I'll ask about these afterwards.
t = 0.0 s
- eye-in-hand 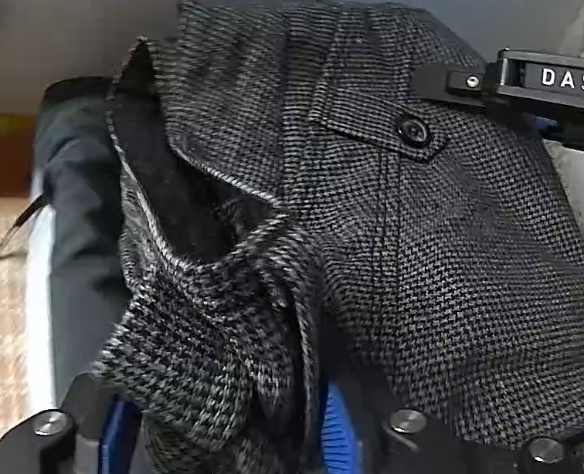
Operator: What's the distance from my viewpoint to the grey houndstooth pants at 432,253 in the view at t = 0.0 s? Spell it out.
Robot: Eighteen centimetres
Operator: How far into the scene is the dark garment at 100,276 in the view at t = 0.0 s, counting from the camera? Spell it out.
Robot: Fifteen centimetres
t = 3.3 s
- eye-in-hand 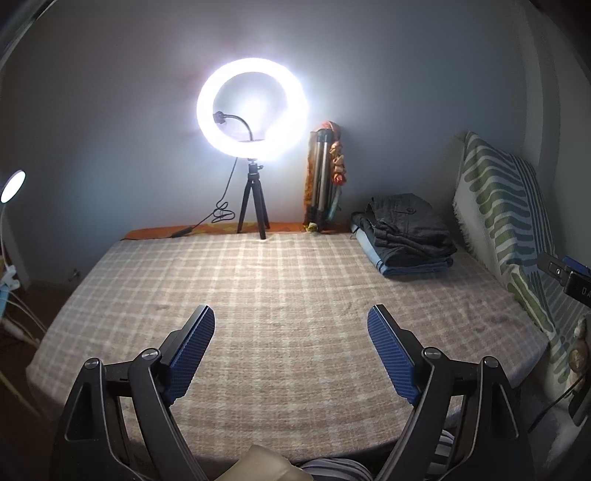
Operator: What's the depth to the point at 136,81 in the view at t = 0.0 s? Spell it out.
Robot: Twenty-two centimetres
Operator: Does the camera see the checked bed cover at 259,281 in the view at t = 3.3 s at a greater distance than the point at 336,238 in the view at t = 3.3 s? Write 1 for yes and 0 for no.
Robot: 0
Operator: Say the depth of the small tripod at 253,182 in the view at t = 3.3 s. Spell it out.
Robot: Fifty-eight centimetres
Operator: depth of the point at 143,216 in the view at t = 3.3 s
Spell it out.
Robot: Sixty-five centimetres
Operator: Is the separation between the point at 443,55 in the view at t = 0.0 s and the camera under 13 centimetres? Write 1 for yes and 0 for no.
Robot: 0
